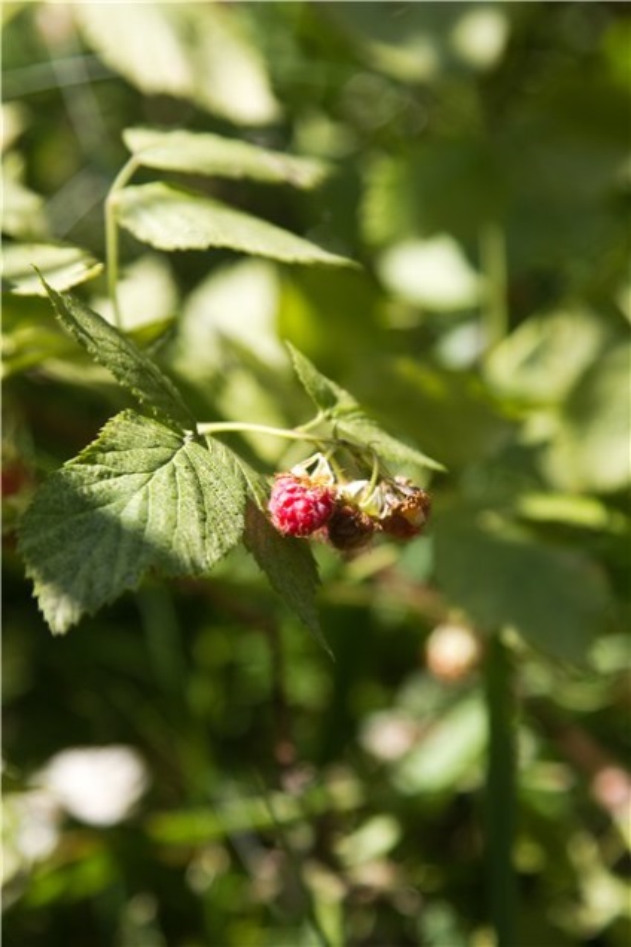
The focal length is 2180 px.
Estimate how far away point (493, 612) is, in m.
0.58
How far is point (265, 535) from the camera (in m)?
0.42
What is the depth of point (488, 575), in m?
0.59
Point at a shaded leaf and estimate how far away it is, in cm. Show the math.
Location: (209, 225)
Endpoints: (116, 204), (351, 261)
Apparent size = √((351 − 116)² + (261 − 204)²) = 242 px
Real size ≈ 5.5 cm
Distance = focal length × real size / apparent size = 2180 × 5.5 / 242 = 49.5 cm
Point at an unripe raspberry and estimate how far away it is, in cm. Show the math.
Location: (299, 505)
Endpoints: (270, 498), (331, 512)
Apparent size = √((331 − 270)² + (512 − 498)²) = 63 px
Real size ≈ 1.2 cm
Distance = focal length × real size / apparent size = 2180 × 1.2 / 63 = 41.5 cm
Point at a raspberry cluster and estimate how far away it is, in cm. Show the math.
Location: (346, 507)
Endpoints: (270, 499), (427, 514)
Apparent size = √((427 − 270)² + (514 − 499)²) = 158 px
Real size ≈ 3.1 cm
Distance = focal length × real size / apparent size = 2180 × 3.1 / 158 = 42.8 cm
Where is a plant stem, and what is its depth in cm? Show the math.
Location: (113, 236)
Endpoints: (116, 326), (131, 157)
Apparent size = √((131 − 116)² + (326 − 157)²) = 170 px
Real size ≈ 4.0 cm
Distance = focal length × real size / apparent size = 2180 × 4.0 / 170 = 51.3 cm
